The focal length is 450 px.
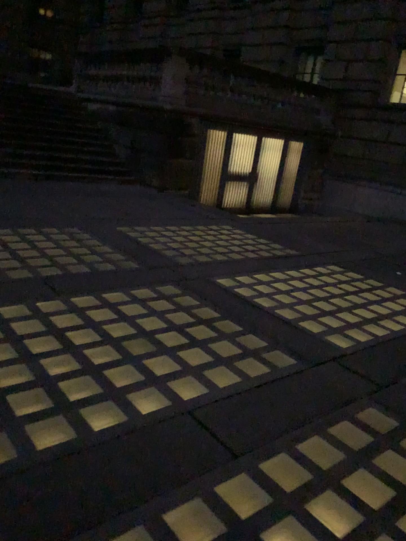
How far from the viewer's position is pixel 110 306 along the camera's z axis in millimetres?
3527

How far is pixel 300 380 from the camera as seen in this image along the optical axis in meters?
2.86

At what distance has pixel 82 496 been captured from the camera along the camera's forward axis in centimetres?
174

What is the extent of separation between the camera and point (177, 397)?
249 centimetres

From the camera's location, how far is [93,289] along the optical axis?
380cm

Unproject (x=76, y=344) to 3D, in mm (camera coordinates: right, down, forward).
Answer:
(-814, 516, 2887)

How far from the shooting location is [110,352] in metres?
2.84

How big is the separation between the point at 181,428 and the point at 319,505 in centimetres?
71

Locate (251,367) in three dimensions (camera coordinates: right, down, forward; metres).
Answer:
(0.32, 0.68, 2.93)

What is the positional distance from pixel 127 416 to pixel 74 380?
43cm

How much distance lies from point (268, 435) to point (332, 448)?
0.32 m

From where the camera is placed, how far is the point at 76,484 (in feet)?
5.88

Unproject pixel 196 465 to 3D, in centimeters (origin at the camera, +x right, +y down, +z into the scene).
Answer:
(-2, 90, 200)

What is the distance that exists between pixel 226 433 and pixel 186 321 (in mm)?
1340

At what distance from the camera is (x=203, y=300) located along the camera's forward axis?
13.1 ft

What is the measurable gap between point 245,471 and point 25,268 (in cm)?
286

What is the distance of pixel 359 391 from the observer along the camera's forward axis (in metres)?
2.84

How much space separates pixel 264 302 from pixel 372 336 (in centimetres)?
98
